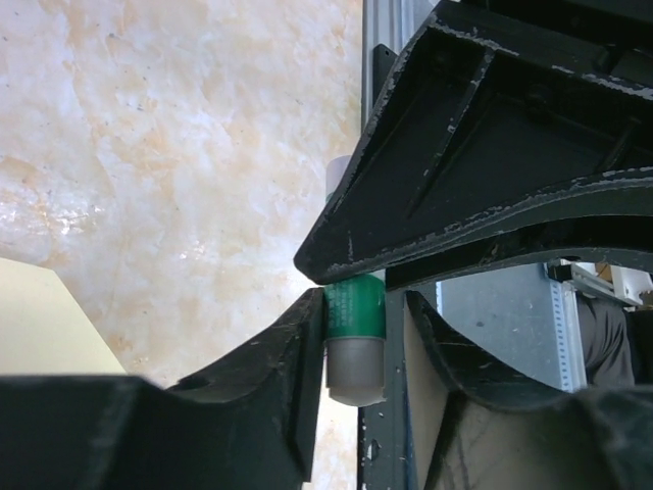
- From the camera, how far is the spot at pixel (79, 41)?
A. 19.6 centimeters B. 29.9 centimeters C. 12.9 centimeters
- B. 29.9 centimeters
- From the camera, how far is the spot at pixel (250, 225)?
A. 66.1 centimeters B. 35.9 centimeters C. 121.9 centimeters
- B. 35.9 centimeters
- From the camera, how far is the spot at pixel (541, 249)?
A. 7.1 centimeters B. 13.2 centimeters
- B. 13.2 centimeters
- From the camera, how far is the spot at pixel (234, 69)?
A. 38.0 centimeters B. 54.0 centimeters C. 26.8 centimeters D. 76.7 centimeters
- A. 38.0 centimeters
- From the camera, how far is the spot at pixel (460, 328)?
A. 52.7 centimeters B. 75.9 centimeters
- A. 52.7 centimeters
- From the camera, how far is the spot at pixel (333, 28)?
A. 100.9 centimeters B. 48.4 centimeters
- B. 48.4 centimeters
